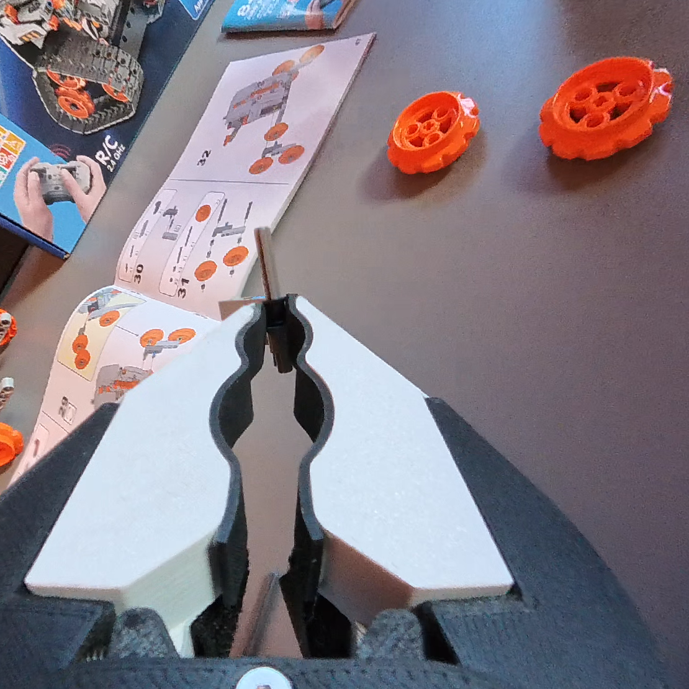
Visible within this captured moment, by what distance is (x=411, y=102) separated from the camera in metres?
0.255

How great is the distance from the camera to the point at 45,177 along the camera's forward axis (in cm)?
34.2

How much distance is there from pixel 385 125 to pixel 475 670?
0.248 m

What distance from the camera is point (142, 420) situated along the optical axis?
0.284 ft

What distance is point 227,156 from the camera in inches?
12.36

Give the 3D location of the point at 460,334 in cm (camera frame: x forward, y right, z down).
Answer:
(19.6, 4.1, -0.4)

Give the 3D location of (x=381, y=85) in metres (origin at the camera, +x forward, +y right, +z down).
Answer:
(0.271, 0.015, -0.137)

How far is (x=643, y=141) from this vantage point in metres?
0.192

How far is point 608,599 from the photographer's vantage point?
6.7 cm

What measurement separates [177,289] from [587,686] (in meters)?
0.267

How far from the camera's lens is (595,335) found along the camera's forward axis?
0.572ft

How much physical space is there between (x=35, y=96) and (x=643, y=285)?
37.8cm

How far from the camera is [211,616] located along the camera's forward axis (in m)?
0.193

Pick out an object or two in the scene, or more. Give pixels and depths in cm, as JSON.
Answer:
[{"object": "open instruction booklet", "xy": [251, 155], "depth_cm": 30.2}, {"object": "thin grey axle rod", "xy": [265, 262], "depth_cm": 14.5}, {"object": "grey table", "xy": [586, 336], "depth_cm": 17.6}]
